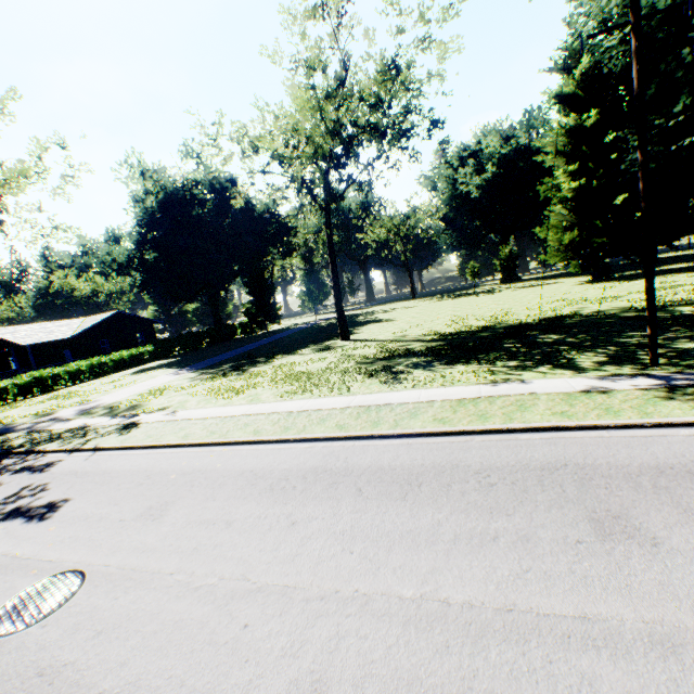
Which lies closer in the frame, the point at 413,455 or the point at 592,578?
the point at 592,578

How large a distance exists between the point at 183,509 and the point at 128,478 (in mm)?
3093

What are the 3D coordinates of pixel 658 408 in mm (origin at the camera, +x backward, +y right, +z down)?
(-7242, 6507, 1279)

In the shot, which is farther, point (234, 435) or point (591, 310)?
point (591, 310)

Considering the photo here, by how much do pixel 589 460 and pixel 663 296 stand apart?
2120 cm

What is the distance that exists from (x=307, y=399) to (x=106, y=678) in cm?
918

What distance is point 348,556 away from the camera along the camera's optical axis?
4895 millimetres

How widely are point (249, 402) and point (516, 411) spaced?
996 centimetres

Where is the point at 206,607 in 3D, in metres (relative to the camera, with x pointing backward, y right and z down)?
(-4.48, -1.81, 3.37)

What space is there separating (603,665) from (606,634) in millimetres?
320

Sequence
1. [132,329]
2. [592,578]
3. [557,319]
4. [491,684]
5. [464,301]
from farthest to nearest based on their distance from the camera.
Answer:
[132,329], [464,301], [557,319], [592,578], [491,684]

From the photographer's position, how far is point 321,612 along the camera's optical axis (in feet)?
13.5

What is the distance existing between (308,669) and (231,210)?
49998 mm

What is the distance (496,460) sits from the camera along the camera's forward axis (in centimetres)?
665

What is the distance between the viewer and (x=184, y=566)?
17.5 ft

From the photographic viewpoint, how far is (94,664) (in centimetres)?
399

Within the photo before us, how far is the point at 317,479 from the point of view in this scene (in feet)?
23.5

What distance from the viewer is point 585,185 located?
3416 centimetres

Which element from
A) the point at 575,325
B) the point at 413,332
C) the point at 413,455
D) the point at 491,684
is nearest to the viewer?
the point at 491,684

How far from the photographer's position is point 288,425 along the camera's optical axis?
10.4 m

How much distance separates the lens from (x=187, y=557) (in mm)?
5508

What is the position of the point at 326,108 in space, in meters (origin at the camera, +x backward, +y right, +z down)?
(-23.27, -1.35, -15.96)

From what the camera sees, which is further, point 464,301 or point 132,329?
point 132,329
